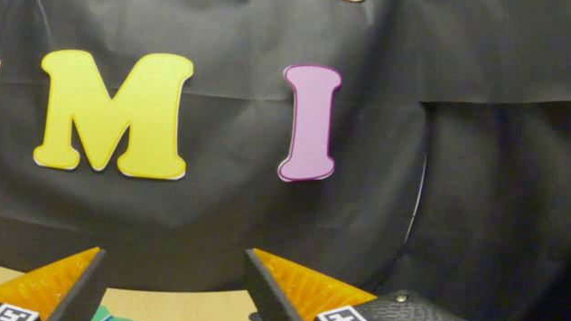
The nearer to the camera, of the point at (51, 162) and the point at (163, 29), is the point at (51, 162).
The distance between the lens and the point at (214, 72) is 62cm.
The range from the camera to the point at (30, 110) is 45cm.
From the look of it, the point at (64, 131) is 49cm from the camera.
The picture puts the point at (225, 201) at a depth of 64cm.
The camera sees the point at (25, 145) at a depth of 45cm.
